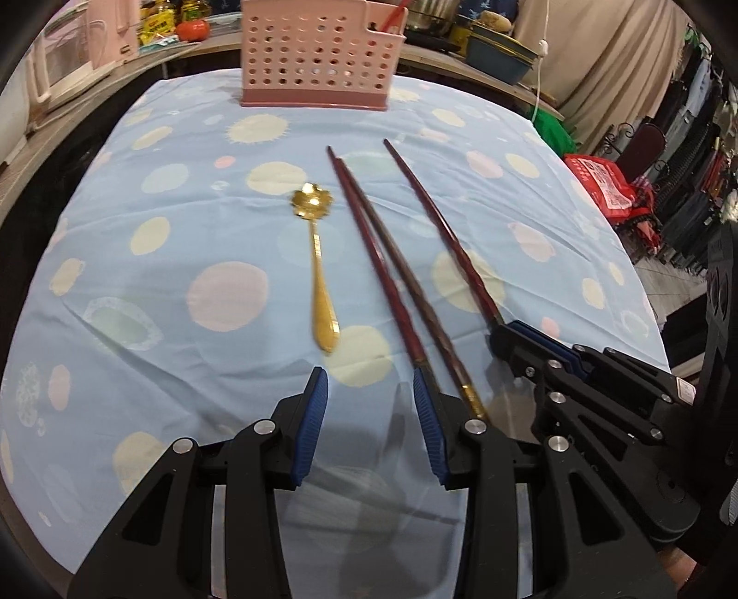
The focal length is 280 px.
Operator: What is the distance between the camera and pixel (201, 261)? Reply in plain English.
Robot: It's 6.0 inches away.
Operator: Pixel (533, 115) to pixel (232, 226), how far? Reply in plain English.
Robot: Around 33.0 inches, point to point.
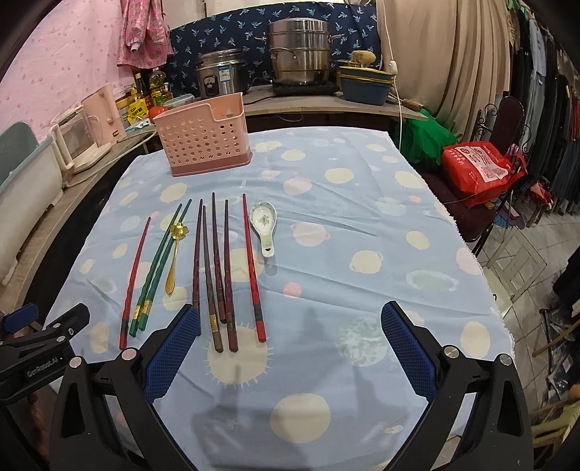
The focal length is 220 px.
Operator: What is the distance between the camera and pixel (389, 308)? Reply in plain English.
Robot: It's 4.0 inches away.
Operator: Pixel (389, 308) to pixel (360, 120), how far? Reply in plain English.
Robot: Around 35.4 inches, point to point.
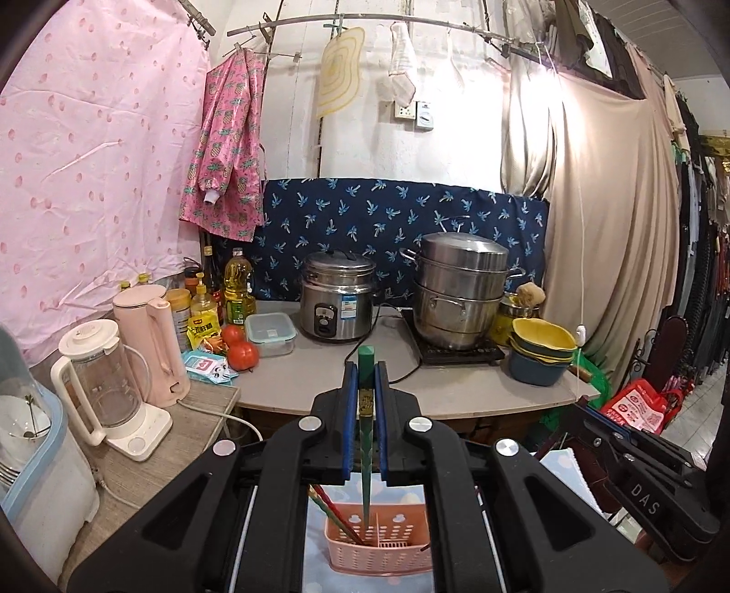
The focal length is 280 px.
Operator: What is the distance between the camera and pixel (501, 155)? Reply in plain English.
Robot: It's 41.8 inches away.
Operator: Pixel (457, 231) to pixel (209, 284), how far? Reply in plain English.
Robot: Around 37.3 inches, point to point.
